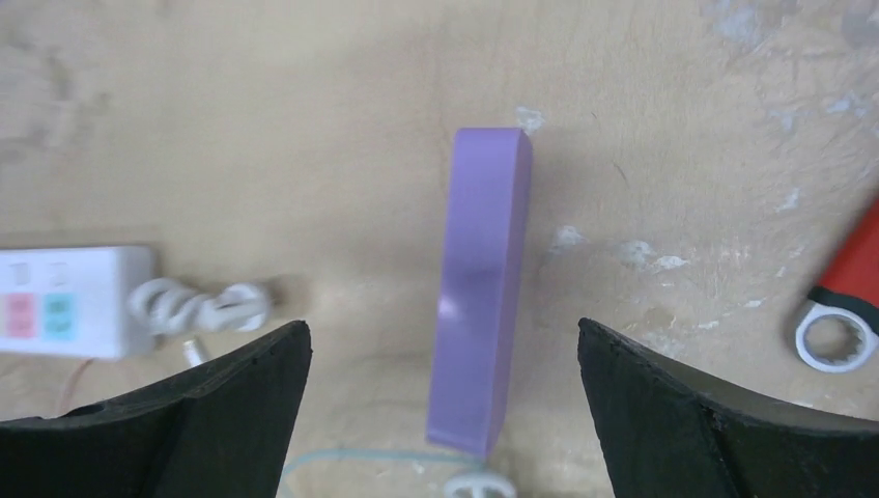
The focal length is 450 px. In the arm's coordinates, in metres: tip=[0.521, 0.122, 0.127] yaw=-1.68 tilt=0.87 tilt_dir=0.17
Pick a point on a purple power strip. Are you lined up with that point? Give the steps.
Purple power strip: pixel (479, 289)
Going straight down, the gripper lands at: (485, 313)
Error right in the picture ~ -0.003 m
Error up in the picture ~ 0.011 m
Picture right, in the arm's axes = (cos(yaw), sin(yaw)) = (cos(-1.68), sin(-1.68)) = (-0.109, -0.994)
Picture up, in the arm's axes = (-sin(yaw), cos(yaw)) = (0.994, -0.109)
Move = error right * picture right + error up * picture up = -0.003 * (-0.109, -0.994) + 0.011 * (0.994, -0.109) = (0.011, 0.002) m
Goal = tip + move = (0.521, 0.122) + (0.011, 0.002) = (0.532, 0.124) m
Distance to move = sqrt(0.011**2 + 0.002**2) = 0.011 m
Lined up (within 0.02 m)? 0.011 < 0.02, so yes
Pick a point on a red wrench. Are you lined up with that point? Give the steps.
Red wrench: pixel (845, 300)
Going straight down, the gripper lands at: (485, 313)
Error right in the picture ~ 0.154 m
Error up in the picture ~ 0.007 m
Picture right, in the arm's axes = (cos(yaw), sin(yaw)) = (cos(-1.68), sin(-1.68)) = (-0.109, -0.994)
Picture up, in the arm's axes = (-sin(yaw), cos(yaw)) = (0.994, -0.109)
Move = error right * picture right + error up * picture up = 0.154 * (-0.109, -0.994) + 0.007 * (0.994, -0.109) = (-0.010, -0.154) m
Goal = tip + move = (0.521, 0.122) + (-0.010, -0.154) = (0.511, -0.032) m
Distance to move = sqrt((-0.010)**2 + (-0.154)**2) = 0.154 m
Lined up (within 0.02 m)? 0.154 >= 0.02, so no
